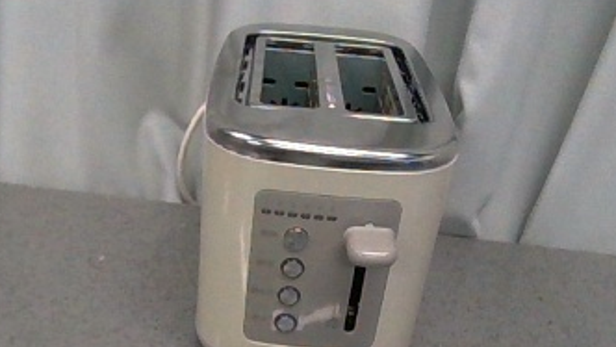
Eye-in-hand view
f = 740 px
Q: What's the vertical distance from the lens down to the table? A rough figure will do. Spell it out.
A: Thirteen inches.
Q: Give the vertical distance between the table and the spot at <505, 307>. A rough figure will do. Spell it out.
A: Zero inches.
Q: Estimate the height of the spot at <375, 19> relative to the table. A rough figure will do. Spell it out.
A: Eight inches.
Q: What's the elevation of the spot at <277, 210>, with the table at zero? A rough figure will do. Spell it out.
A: Six inches.
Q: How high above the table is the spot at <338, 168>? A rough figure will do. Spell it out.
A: Seven inches.
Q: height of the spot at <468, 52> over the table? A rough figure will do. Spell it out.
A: Seven inches.
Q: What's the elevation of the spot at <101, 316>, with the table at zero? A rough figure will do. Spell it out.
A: Zero inches.
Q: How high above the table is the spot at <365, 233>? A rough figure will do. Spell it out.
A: Five inches.
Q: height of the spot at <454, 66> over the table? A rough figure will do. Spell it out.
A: Six inches.
